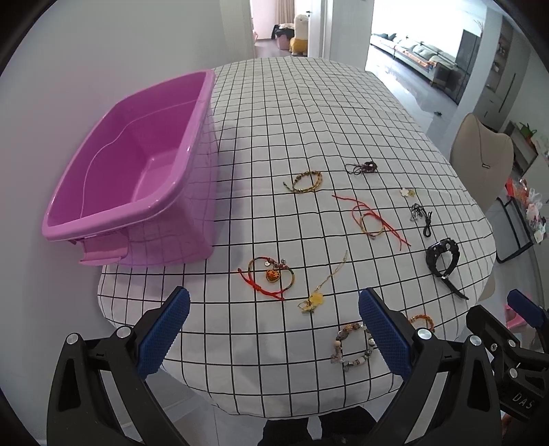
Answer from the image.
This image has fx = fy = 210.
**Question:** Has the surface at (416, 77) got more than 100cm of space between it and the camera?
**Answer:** Yes.

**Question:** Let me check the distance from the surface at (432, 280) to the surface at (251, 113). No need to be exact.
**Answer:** 59cm.

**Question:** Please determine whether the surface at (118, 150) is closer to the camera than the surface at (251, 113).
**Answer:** Yes.

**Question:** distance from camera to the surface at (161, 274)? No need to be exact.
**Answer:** 31cm.

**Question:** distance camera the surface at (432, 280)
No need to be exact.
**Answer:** 29cm.

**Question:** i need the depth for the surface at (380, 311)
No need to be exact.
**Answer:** 9cm.

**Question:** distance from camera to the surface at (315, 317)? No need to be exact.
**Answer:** 28cm.

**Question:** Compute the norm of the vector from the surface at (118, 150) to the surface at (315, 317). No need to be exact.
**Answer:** 49cm.

